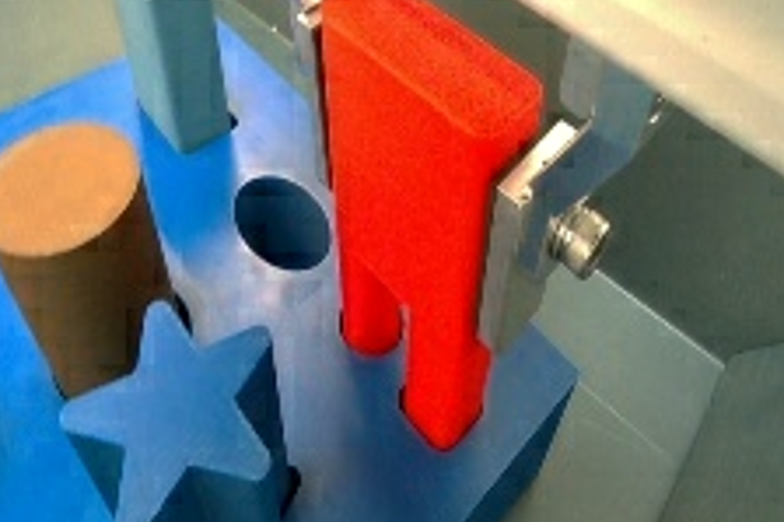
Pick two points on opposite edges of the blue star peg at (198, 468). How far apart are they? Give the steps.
Actual size ~ 4.2 cm
Endpoints: (118, 510), (280, 427)
Apparent size = sqrt((280 - 118)**2 + (510 - 427)**2) = 182 px
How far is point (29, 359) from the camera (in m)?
0.175
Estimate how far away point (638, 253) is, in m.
0.263
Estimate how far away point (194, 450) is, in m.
0.108
